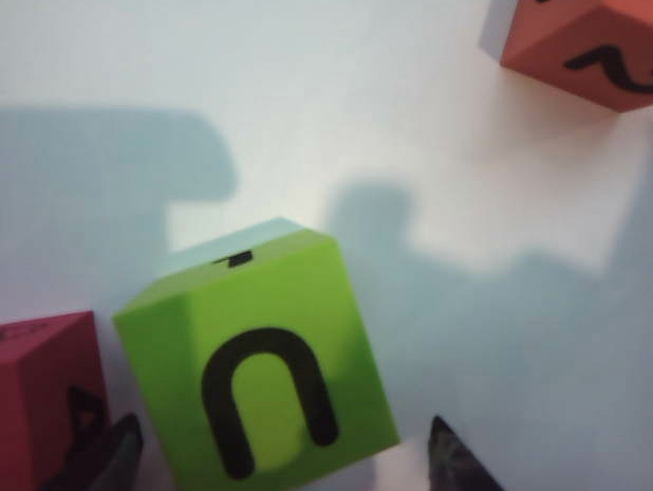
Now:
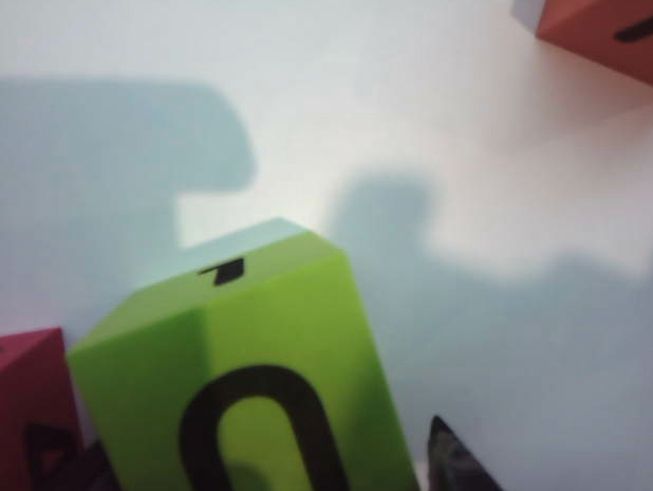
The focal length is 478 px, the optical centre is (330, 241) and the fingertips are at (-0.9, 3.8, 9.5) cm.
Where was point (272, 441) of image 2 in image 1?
[276, 390]
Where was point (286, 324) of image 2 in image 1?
[288, 295]
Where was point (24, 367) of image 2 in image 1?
[67, 339]
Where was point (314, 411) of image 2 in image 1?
[311, 366]
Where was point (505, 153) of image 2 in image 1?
[476, 164]
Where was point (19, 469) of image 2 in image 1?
[63, 422]
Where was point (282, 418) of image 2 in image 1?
[285, 371]
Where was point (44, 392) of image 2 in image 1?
[80, 362]
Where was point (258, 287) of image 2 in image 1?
[263, 266]
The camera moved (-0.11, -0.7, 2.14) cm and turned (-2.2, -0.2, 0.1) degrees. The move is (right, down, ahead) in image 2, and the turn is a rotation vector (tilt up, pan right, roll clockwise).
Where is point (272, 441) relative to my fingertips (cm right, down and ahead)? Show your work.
In image 1: (276, 390)
Lens distortion: small
Without the rotation = (276, 390) rotated by (2.2, 0.2, -0.1) degrees = (279, 370)
Disparity in y = 370 − 441 = -71 px
Pixels from centre = 370 − 241 = 129 px
Depth = (focal length × move down − pixels from centre × move ahead) ÷ disparity = (478 × (-0.7) − 129 × 2.14) ÷ (-71) = (-334.6 − 276.06) ÷ (-71) = -610.66 ÷ (-71) = 8.6 cm
Right of the camera = (x − centre x) × depth ÷ focal length = (272 − 330) × 8.6 ÷ 478 = -1.0 cm
Down from the camera = (y − centre y) × depth ÷ focal length = (441 − 241) × 8.6 ÷ 478 = 3.6 cm
Offset = (right, down, depth) − fingertips = (-1.0, 3.6, 8.6) − (-0.9, 3.8, 9.5) = (-0.1, -0.2, -0.9) cm
Is that point where the fingertips would close? yes
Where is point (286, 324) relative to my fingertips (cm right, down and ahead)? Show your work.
In image 1: (288, 295)
Lens distortion: small
Without the rotation = (288, 295) rotated by (2.2, 0.2, -0.1) degrees = (290, 277)
Disparity in y = 277 − 324 = -47 px
Pixels from centre = 277 − 241 = 36 px
Depth = (focal length × move down − pixels from centre × move ahead) ÷ disparity = (478 × (-0.7) − 36 × 2.14) ÷ (-47) = (-334.6 − 77.04) ÷ (-47) = -411.64 ÷ (-47) = 8.8 cm
Right of the camera = (x − centre x) × depth ÷ focal length = (286 − 330) × 8.8 ÷ 478 = -0.8 cm
Down from the camera = (y − centre y) × depth ÷ focal length = (324 − 241) × 8.8 ÷ 478 = 1.5 cm
Offset = (right, down, depth) − fingertips = (-0.8, 1.5, 8.8) − (-0.9, 3.8, 9.5) = (0.1, -2.3, -0.7) cm
Is that point where the fingertips would close? no
